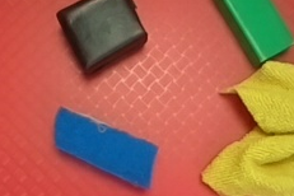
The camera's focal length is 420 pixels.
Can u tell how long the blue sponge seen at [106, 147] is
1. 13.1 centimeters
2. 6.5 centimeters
2
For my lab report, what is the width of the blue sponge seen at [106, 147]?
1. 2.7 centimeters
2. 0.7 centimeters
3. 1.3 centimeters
1
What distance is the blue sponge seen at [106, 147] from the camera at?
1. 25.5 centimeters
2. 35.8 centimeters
1
